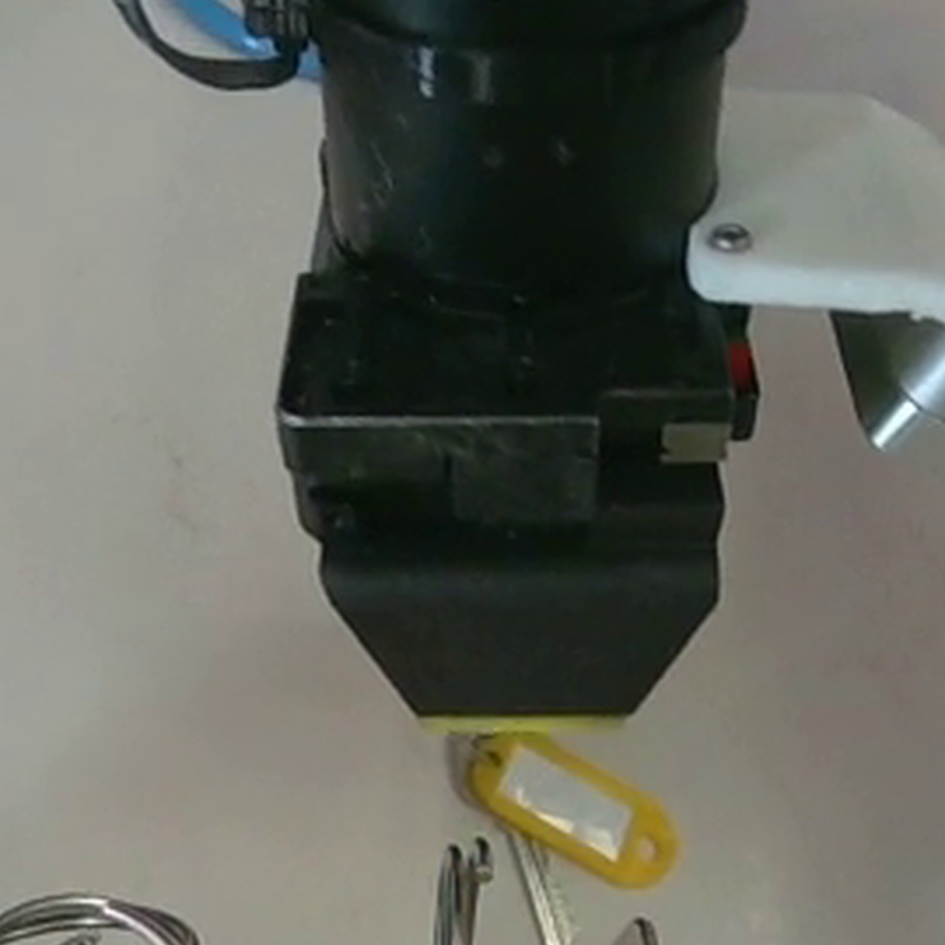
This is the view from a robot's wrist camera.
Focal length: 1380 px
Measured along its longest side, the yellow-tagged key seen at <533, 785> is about 5cm.
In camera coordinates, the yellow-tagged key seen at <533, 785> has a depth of 30cm.
